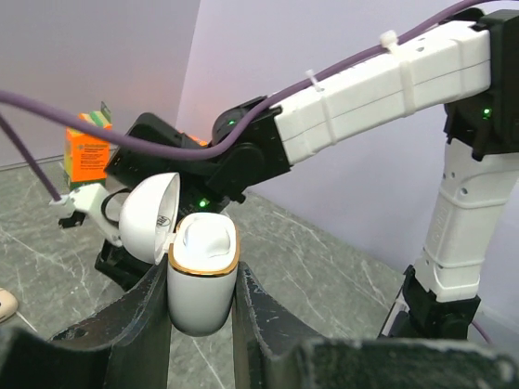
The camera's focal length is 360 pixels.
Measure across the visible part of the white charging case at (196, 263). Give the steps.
Real size ≈ 5.8 cm
Edge pixels: (144, 180), (228, 313)
Apparent size = √((228 − 144)² + (313 − 180)²) = 157 px
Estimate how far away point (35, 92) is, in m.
0.70
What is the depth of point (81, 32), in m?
0.71
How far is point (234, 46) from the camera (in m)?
0.87
